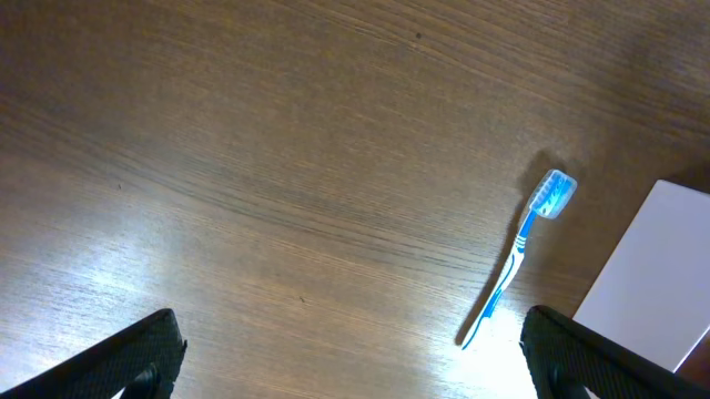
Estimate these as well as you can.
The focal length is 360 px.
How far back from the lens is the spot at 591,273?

31.3 centimeters

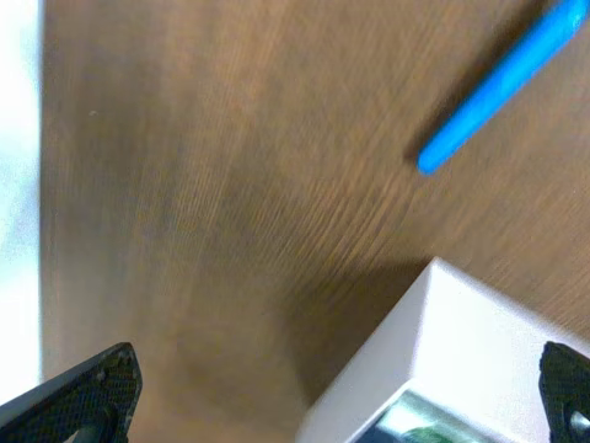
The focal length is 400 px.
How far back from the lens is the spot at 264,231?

26.8 centimeters

